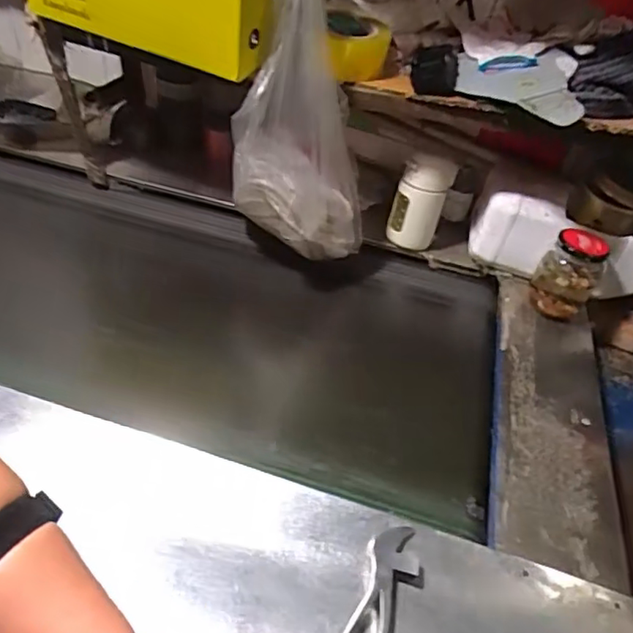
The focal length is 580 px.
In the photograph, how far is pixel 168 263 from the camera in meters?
0.900

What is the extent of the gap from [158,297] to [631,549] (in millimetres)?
694

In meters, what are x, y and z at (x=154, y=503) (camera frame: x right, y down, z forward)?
(-0.154, 0.177, 0.553)

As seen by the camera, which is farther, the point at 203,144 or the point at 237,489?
the point at 203,144

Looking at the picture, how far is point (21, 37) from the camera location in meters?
1.089

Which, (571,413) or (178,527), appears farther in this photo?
(571,413)

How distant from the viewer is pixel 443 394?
0.726 metres

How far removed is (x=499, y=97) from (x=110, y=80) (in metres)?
0.702

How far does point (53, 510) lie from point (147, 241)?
626 mm

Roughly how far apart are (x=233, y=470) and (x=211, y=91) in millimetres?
653

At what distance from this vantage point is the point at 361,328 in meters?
0.813

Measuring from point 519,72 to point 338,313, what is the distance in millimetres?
413

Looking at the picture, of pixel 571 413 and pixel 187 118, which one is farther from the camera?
pixel 187 118

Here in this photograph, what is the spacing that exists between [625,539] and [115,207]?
2.910 ft

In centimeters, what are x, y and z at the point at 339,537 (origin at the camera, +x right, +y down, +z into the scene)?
(2.2, 20.6, 54.6)

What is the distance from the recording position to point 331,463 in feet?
2.073

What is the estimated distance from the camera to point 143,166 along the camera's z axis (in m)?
1.000

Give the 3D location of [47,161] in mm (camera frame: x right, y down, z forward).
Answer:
(-487, -281, 1032)

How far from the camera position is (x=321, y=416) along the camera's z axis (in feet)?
2.392

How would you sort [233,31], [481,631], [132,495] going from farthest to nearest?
[233,31]
[132,495]
[481,631]

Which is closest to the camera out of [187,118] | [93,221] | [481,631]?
[481,631]

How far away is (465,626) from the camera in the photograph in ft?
1.662

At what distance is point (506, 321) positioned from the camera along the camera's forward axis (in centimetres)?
85.6
